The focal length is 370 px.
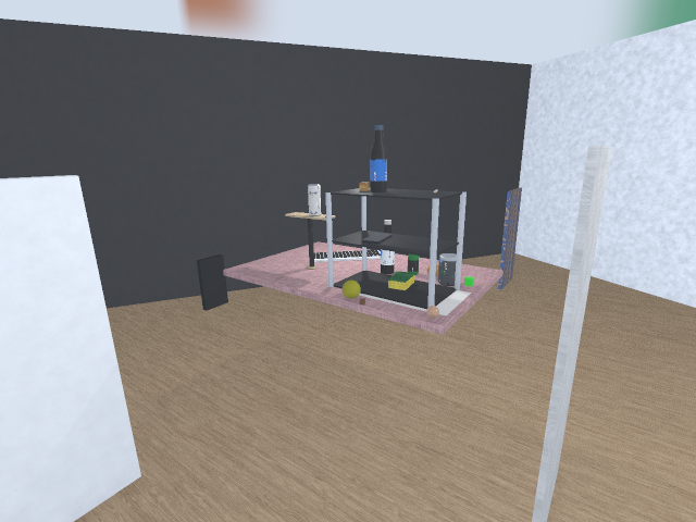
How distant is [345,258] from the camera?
183.4cm

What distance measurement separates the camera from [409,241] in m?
1.381

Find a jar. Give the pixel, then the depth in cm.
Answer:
(447, 269), 144.2 cm

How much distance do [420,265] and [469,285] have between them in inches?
12.48

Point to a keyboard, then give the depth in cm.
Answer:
[347, 256], 185.7 cm

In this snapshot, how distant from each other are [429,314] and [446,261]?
342 mm

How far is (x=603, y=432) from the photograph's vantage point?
1.972 metres

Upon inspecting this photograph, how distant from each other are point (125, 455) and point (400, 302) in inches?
56.10

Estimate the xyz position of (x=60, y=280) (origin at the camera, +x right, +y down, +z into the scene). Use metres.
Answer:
(-1.054, 0.070, 1.374)

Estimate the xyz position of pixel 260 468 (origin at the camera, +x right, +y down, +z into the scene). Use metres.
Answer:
(-0.417, 0.987, 1.785)

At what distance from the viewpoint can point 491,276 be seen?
156.4 cm

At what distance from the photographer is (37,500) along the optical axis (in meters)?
1.419

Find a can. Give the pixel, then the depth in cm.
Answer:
(314, 199), 160.3 cm

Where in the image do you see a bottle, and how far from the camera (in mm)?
(378, 162), 1324 mm

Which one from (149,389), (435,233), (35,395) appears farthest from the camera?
(149,389)

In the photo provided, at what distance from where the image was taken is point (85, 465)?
1.539m

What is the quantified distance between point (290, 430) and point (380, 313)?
1.149m

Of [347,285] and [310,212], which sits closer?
[347,285]

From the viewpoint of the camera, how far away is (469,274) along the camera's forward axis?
1.597 meters

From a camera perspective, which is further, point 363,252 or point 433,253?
point 363,252

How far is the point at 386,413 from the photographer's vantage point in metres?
2.142
